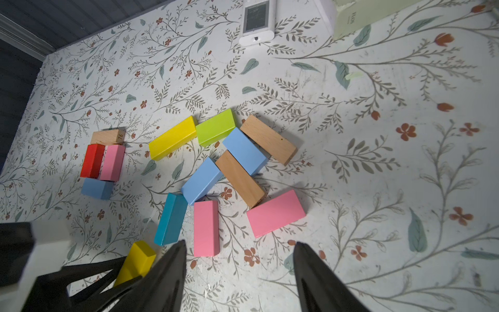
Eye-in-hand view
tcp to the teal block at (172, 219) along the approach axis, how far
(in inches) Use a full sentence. The approach depth from the fingertips to the teal block at (172, 219) is about 4.2 in.
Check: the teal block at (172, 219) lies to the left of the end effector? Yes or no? yes
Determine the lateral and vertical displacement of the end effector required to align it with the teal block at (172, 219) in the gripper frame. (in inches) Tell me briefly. It's 3.7 in left and 3.4 in down.
